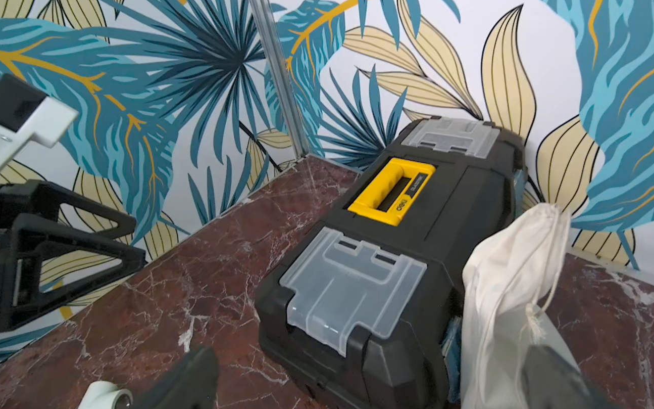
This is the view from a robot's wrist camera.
<question>Camera-to-point (182, 351) range?
a) 35.0 cm b) 56.6 cm c) 21.7 cm</question>
<answer>b</answer>
<question>Tell me the distance between the camera and point (93, 334).
a) 63.6 cm b) 108.6 cm</question>
<answer>a</answer>
<question>Let me check the distance from point (10, 145) to point (93, 334).
a) 47.3 cm b) 29.2 cm c) 76.6 cm</question>
<answer>a</answer>
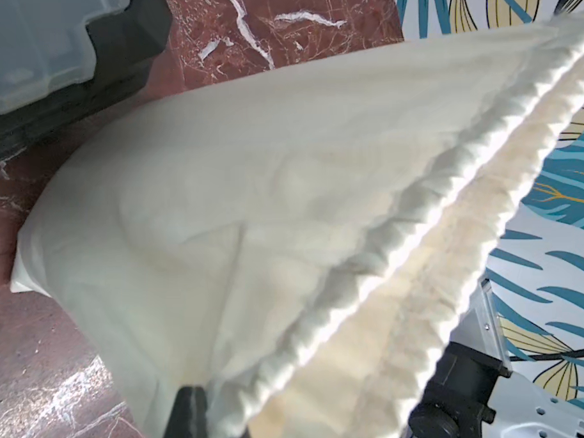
<question>Camera-to-point (190, 391) range?
a) 13.1 cm b) 9.1 cm</question>
<answer>b</answer>
<question>Tell me the distance between the camera and point (183, 78).
a) 86.2 cm b) 41.4 cm</question>
<answer>b</answer>
<question>Let me check the distance from point (190, 391) to point (54, 10).
a) 75.0 cm b) 16.4 cm c) 35.0 cm d) 7.6 cm</question>
<answer>b</answer>
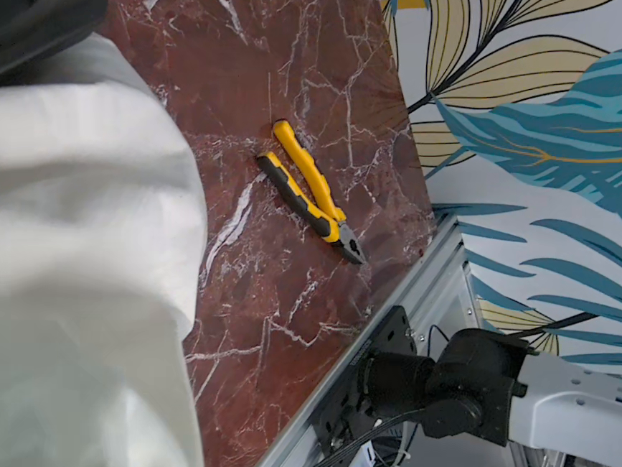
<question>Camera-to-point (416, 230) range?
a) 134.9 cm b) 69.4 cm</question>
<answer>b</answer>
<question>Tell me the distance between the camera and point (244, 218).
a) 20.6 cm b) 42.7 cm c) 88.4 cm d) 9.9 cm</question>
<answer>b</answer>
<question>Let me check the distance from point (274, 424) to point (416, 230).
a) 15.7 cm b) 34.5 cm</question>
<answer>b</answer>
